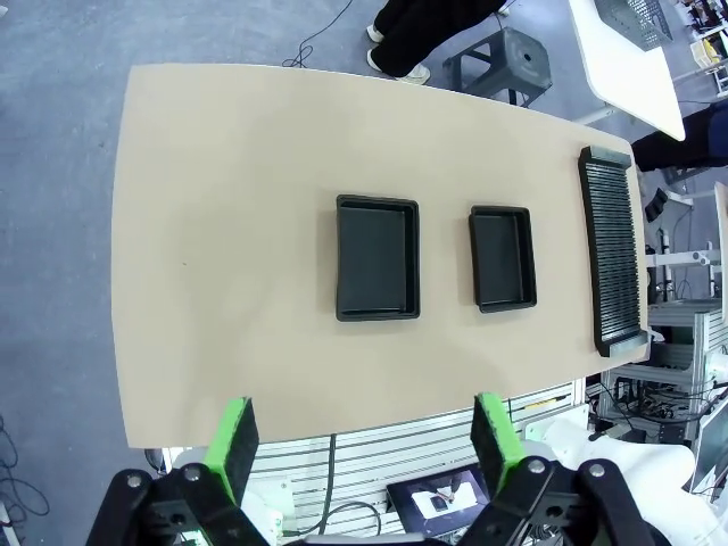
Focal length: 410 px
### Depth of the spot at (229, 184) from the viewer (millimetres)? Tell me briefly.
Around 576 mm.

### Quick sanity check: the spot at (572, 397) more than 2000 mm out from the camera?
no

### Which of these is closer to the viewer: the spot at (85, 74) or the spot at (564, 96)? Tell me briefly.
Should be the spot at (85, 74).

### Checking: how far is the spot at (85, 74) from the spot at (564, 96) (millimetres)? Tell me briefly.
Estimated: 2457 mm.

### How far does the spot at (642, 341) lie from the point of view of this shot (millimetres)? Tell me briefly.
Depth: 846 mm.

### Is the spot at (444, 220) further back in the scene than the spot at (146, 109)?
yes

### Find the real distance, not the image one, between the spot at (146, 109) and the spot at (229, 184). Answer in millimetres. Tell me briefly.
Approximately 185 mm.

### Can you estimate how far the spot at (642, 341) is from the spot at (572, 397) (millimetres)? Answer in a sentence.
It's about 253 mm.

